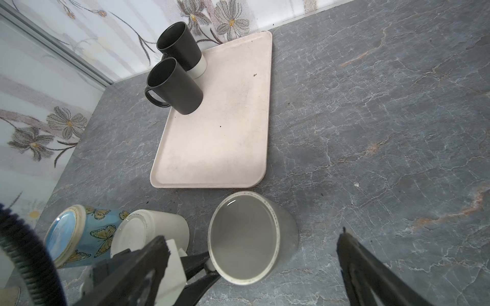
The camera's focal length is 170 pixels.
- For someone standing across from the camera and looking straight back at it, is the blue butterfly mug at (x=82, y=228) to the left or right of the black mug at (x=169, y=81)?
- right
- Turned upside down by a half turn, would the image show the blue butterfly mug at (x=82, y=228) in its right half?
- yes
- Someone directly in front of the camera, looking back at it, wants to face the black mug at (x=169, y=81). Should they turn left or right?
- right
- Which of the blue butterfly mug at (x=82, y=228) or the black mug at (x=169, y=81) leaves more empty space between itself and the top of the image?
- the blue butterfly mug
